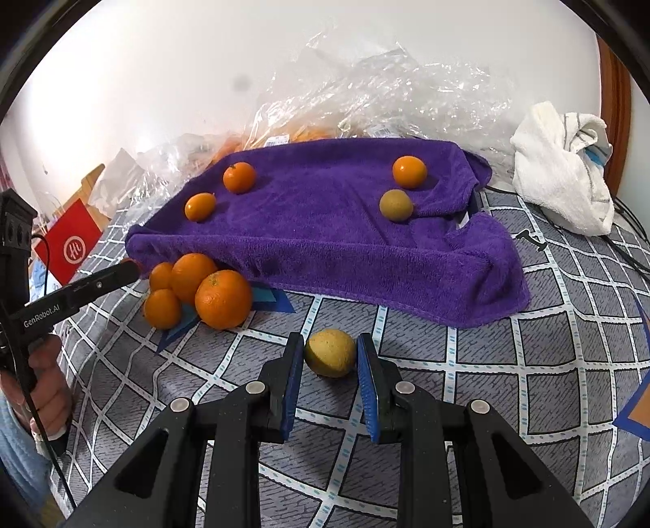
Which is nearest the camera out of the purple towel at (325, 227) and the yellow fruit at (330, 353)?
yellow fruit
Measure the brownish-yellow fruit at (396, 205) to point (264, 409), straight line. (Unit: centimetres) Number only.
16.5
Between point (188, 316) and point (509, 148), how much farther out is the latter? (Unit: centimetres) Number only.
8.6
